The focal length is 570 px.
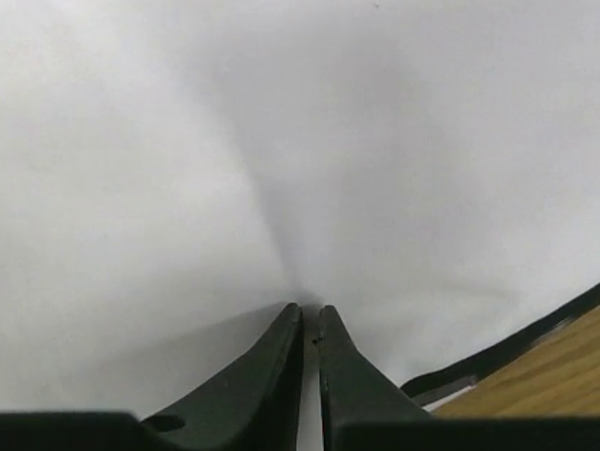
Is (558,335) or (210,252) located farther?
(558,335)

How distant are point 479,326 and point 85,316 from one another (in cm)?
11.0

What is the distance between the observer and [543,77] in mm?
153

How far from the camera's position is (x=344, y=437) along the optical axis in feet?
0.107

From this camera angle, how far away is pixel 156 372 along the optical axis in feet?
0.477

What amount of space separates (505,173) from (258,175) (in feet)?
0.229

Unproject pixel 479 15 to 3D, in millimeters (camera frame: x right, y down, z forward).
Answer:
(46, -54, 145)

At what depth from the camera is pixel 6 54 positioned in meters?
0.125

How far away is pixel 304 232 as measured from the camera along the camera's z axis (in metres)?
0.147

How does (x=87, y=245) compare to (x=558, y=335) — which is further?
(x=558, y=335)

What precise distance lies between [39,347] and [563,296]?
0.492 feet

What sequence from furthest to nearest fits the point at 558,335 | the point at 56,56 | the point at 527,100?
the point at 558,335
the point at 527,100
the point at 56,56

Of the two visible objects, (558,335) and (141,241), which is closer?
(141,241)

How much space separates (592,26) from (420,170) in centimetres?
6.3

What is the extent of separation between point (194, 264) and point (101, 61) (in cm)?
5.1

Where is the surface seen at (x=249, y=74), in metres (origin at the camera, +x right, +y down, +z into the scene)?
(-0.012, -0.036, 0.136)

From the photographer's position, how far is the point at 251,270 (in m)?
0.146

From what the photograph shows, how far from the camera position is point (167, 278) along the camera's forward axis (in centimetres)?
14.1

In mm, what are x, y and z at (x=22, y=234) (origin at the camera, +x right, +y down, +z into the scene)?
(-64, 2, 132)

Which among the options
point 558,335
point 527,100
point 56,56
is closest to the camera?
point 56,56

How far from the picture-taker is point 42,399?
0.141 meters

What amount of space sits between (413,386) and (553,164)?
3.01 inches

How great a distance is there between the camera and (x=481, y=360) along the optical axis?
170mm
